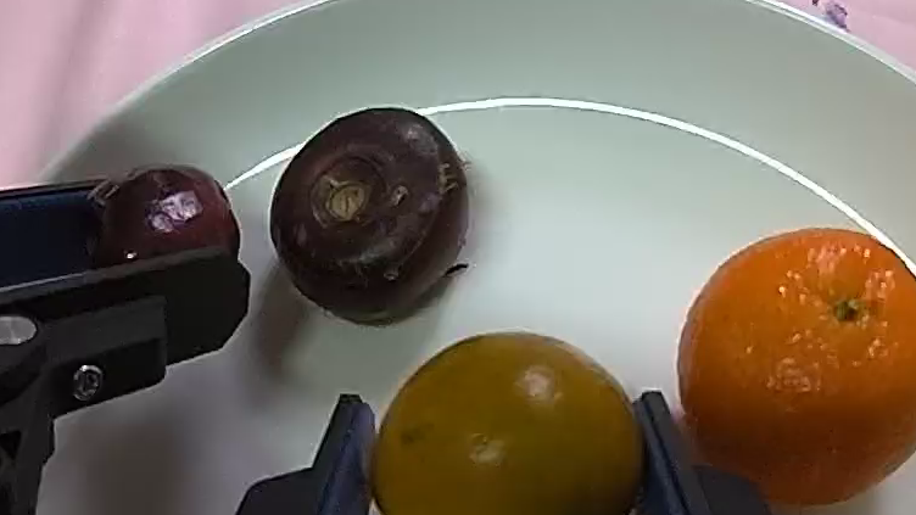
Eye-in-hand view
Moving from the plum to the bright orange at pixel x=808, y=364, does the horizontal pixel coordinate increase?
=> yes
In the camera's view, should the gripper head left or right to get from the plum to the bright orange at pixel x=808, y=364?
=> right
